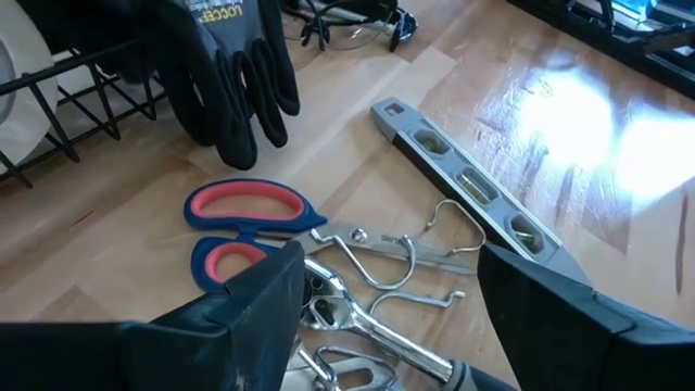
how about the surface at (346, 229), is it farther than 6 inches from the camera
Answer: Yep
Need depth of the scissors near (244, 217) from the camera. A rough figure will do.
Answer: 9 inches
Give an estimate of the distance between the surface at (101, 307) and the scissors near (244, 217). A rough figure will do.
Answer: 4 inches
Is the distance from the camera to the surface at (527, 174) smaller than the distance from the camera to the surface at (52, 51)?
Answer: Nope
